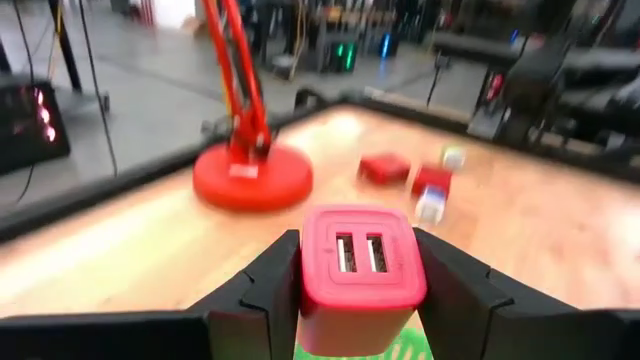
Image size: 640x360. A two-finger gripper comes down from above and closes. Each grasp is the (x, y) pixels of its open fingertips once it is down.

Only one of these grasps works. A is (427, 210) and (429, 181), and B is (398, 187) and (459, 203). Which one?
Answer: B

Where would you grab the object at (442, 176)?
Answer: [[402, 188], [454, 203]]

